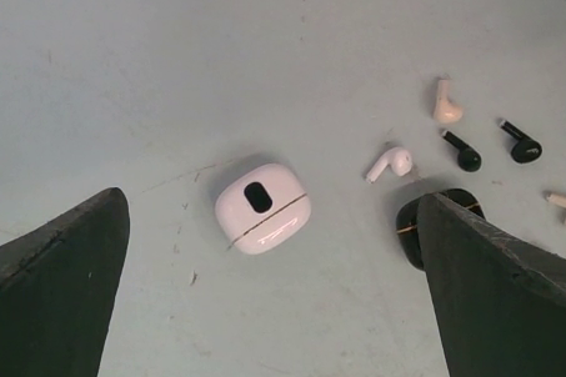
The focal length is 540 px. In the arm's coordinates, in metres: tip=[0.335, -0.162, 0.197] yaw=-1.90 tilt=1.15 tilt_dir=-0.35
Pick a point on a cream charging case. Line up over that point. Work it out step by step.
Cream charging case: at (263, 207)
Where the gripper would land: (259, 248)
Offset right in the image ≈ 0.003 m
Offset up in the image ≈ 0.023 m
Image right, in the arm's axes = (cos(yaw), sin(yaw)) = (cos(-1.90), sin(-1.90)) = (-0.323, -0.946)
Image up, in the arm's axes = (-sin(yaw), cos(yaw)) = (0.946, -0.323)
Move = offset right × image right + offset up × image up = 0.003 × (-0.323, -0.946) + 0.023 × (0.946, -0.323) = (0.021, -0.010) m
Goal = tip + move = (0.335, -0.162) + (0.021, -0.010) = (0.356, -0.172) m
Length of the move = √(0.021² + (-0.010)²) = 0.023 m
Lined up already (within 0.02 m)? 0.023 ≥ 0.02, so no
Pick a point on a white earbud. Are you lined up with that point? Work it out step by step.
White earbud: at (395, 159)
Where the gripper would land: (259, 248)
Offset right in the image ≈ 0.085 m
Offset up in the image ≈ 0.055 m
Image right, in the arm's axes = (cos(yaw), sin(yaw)) = (cos(-1.90), sin(-1.90)) = (-0.323, -0.946)
Image up, in the arm's axes = (-sin(yaw), cos(yaw)) = (0.946, -0.323)
Move = offset right × image right + offset up × image up = 0.085 × (-0.323, -0.946) + 0.055 × (0.946, -0.323) = (0.025, -0.098) m
Goal = tip + move = (0.335, -0.162) + (0.025, -0.098) = (0.360, -0.260) m
Length of the move = √(0.025² + (-0.098)²) = 0.101 m
Lined up (within 0.02 m)? 0.101 ≥ 0.02, so no
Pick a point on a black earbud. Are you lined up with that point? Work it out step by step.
Black earbud: at (469, 159)
Where the gripper would land: (259, 248)
Offset right in the image ≈ 0.133 m
Offset up in the image ≈ 0.056 m
Image right, in the arm's axes = (cos(yaw), sin(yaw)) = (cos(-1.90), sin(-1.90)) = (-0.323, -0.946)
Image up, in the arm's axes = (-sin(yaw), cos(yaw)) = (0.946, -0.323)
Move = offset right × image right + offset up × image up = 0.133 × (-0.323, -0.946) + 0.056 × (0.946, -0.323) = (0.010, -0.144) m
Goal = tip + move = (0.335, -0.162) + (0.010, -0.144) = (0.345, -0.306) m
Length of the move = √(0.010² + (-0.144)²) = 0.144 m
Lined up (within 0.02 m)? 0.144 ≥ 0.02, so no
